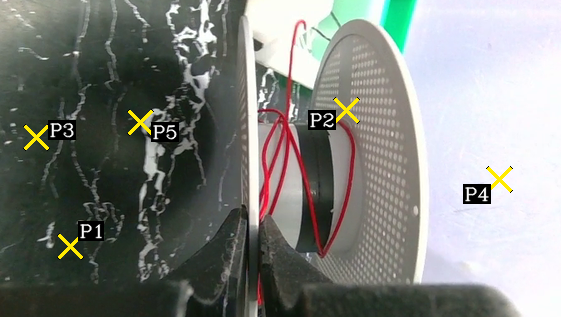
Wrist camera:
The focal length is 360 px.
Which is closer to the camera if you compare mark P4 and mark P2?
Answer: Mark P2
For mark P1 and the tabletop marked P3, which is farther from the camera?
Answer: Mark P1
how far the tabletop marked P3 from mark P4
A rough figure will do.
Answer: 69 centimetres
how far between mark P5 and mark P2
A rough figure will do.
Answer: 14 centimetres
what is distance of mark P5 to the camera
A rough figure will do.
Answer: 24 centimetres
